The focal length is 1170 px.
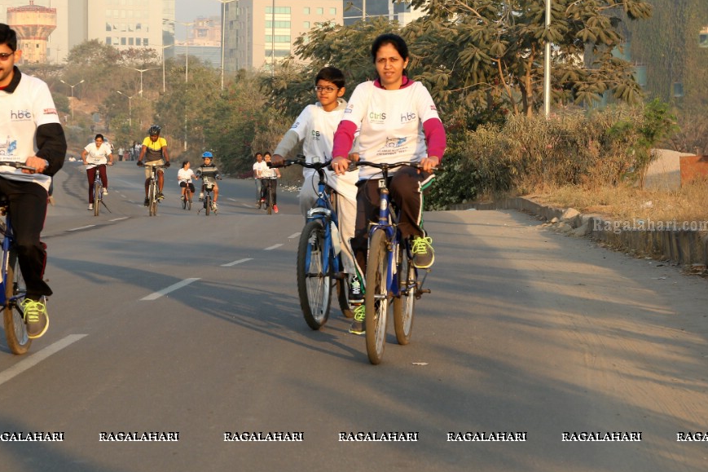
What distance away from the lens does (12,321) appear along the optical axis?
734cm

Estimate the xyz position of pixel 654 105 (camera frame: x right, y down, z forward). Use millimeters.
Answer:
(6959, -3022, 27380)

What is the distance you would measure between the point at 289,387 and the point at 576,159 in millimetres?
19975

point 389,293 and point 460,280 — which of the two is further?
point 460,280

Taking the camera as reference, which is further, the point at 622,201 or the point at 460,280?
the point at 622,201

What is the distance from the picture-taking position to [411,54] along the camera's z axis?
35.6 meters

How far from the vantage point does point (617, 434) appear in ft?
19.3

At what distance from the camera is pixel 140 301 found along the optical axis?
10.3 m

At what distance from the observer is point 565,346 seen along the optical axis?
328 inches

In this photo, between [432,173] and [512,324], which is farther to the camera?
[512,324]

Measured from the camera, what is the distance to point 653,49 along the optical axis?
260ft

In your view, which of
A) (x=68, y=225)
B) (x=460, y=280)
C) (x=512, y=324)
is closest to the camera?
(x=512, y=324)

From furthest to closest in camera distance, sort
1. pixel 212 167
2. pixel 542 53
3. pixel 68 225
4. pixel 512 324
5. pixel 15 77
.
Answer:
pixel 542 53, pixel 212 167, pixel 68 225, pixel 512 324, pixel 15 77

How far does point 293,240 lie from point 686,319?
31.5 ft

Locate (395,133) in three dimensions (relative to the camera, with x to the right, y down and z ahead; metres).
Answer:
(0.28, -0.69, 7.86)

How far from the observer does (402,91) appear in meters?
7.89

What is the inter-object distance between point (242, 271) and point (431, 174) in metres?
5.56

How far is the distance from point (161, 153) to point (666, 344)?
19008 millimetres

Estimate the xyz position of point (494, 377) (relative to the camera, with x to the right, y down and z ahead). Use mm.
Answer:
(854, 859, 7188)

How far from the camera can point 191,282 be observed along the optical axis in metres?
11.8

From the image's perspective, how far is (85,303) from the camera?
10.2 metres

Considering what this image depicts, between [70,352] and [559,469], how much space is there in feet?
12.2

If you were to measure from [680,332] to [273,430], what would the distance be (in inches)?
167
